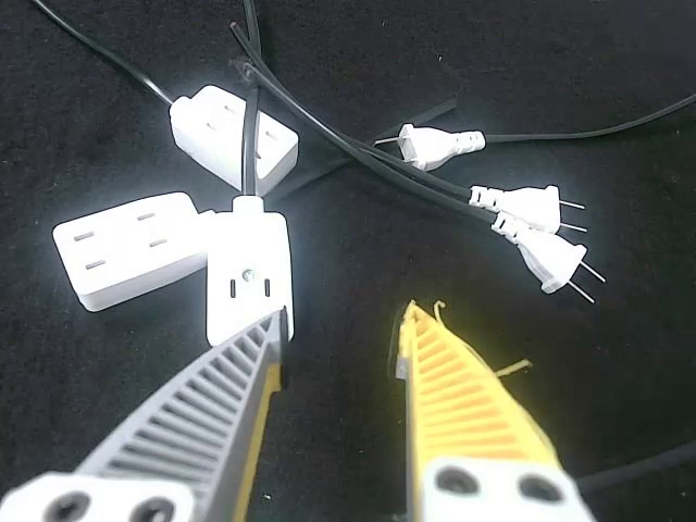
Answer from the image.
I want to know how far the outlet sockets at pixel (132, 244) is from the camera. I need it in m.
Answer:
0.176
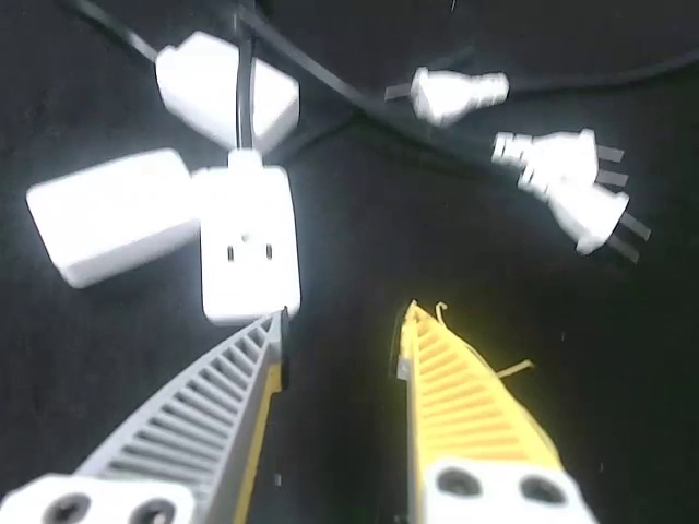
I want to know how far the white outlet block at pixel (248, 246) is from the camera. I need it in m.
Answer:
0.153
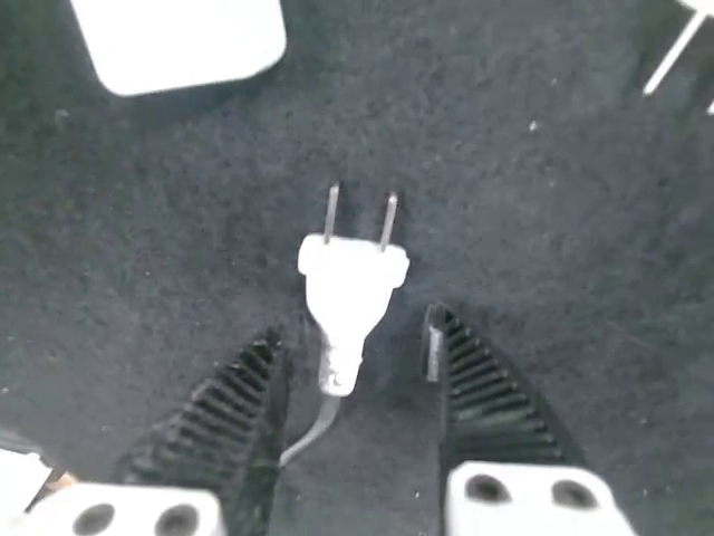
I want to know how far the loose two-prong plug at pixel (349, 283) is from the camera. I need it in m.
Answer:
0.114
